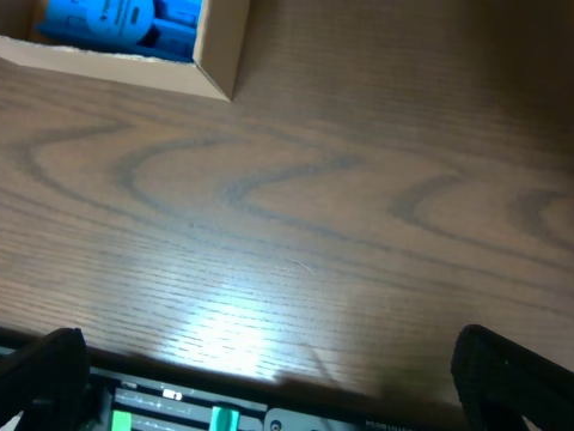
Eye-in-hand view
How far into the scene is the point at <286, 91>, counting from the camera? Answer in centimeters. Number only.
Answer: 31.6
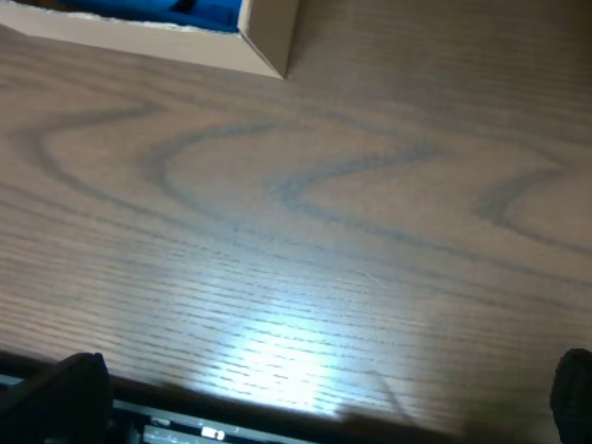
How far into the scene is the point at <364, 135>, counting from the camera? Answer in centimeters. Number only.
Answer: 31.4
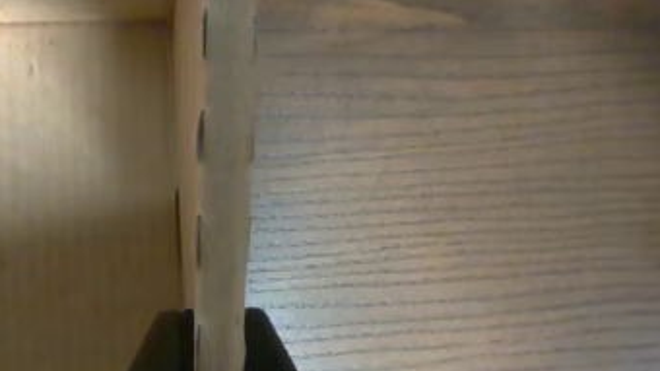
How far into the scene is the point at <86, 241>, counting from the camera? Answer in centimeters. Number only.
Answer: 15.9
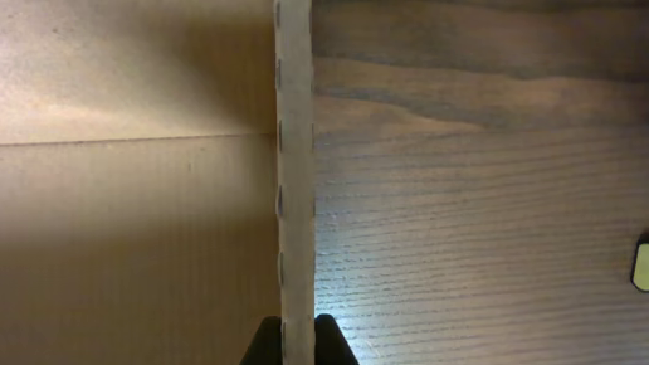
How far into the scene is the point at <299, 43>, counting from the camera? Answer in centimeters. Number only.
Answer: 6.6
